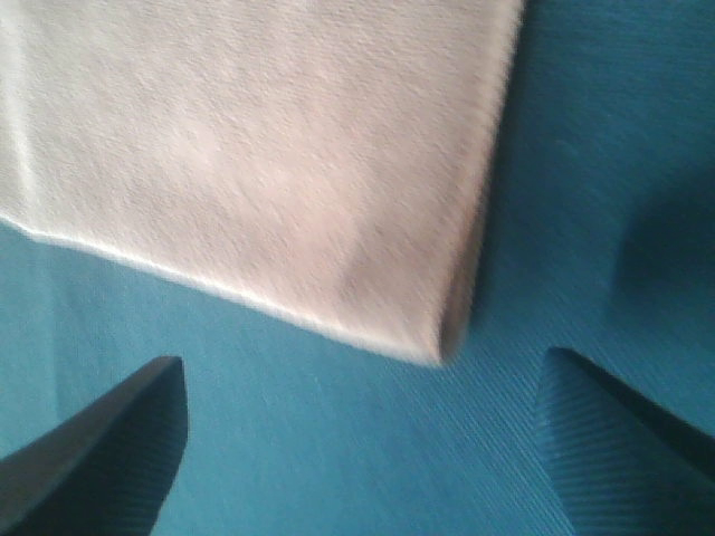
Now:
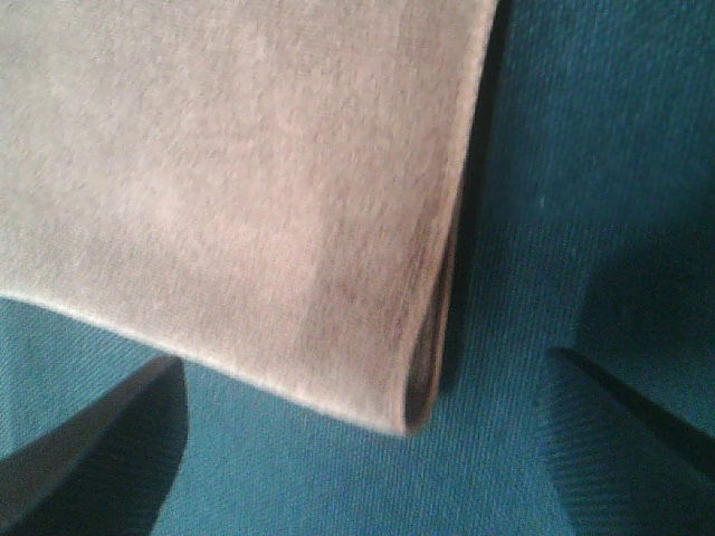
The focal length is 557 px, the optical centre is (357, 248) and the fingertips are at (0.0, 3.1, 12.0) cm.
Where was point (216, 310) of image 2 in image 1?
[256, 250]
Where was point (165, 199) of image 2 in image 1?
[204, 144]
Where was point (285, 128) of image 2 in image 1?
[321, 77]
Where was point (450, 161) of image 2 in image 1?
[486, 108]
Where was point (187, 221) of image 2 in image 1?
[226, 166]
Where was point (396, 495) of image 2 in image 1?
[425, 424]
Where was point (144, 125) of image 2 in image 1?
[181, 71]
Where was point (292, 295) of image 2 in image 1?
[330, 236]
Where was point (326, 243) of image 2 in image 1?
[363, 187]
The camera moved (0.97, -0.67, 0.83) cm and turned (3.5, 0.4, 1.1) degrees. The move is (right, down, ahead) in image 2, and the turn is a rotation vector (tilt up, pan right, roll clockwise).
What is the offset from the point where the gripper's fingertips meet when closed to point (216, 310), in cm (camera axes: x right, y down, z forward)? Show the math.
Same point in image 1: (256, 250)
Lens distortion: small
Corrected for the turn = (256, 250) rotated by (-3.5, -0.4, -1.1) degrees = (252, 286)
Parallax in x = 252 - 216 = 36 px
Pixels from centre = 252 - 357 = -105 px
Depth = (focal length * move right - pixels from centre * move ahead) / parallax = (557 * 0.97 - (-105) * 0.83) / 36 = (540.29 - (-87.15)) / 36 = 627.44 / 36 = 17.4 cm
Right of the camera = (x - centre x) * depth / focal length = (216 - 357) * 17.4 / 557 = -4.4 cm
Down from the camera = (y - centre y) * depth / focal length = (310 - 248) * 17.4 / 557 = 1.9 cm
Offset = (right, down, depth) - fingertips = (-4.4, 1.9, 17.4) - (0.0, 3.1, 12.0) = (-4.4, -1.2, 5.4) cm
Between the fingers? no
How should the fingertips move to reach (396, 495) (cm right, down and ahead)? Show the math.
Same point in image 1: (425, 424)
Lens distortion: small
Corrected for the turn = (425, 424) rotated by (-3.5, -0.4, -1.1) degrees = (426, 461)
Parallax in y = 461 - 495 = -34 px
Pixels from centre = 461 - 248 = 213 px
Depth = (focal length * move down - pixels from centre * move ahead) / parallax = (557 * (-0.67) - 213 * 0.83) / (-34) = (-373.19 - 176.79) / (-34) = -549.98 / (-34) = 16.2 cm
Right of the camera = (x - centre x) * depth / focal length = (396 - 357) * 16.2 / 557 = 1.1 cm
Down from the camera = (y - centre y) * depth / focal length = (495 - 248) * 16.2 / 557 = 7.2 cm
Offset = (right, down, depth) - fingertips = (1.1, 7.2, 16.2) - (0.0, 3.1, 12.0) = (1.1, 4.1, 4.2) cm
Between the fingers? no
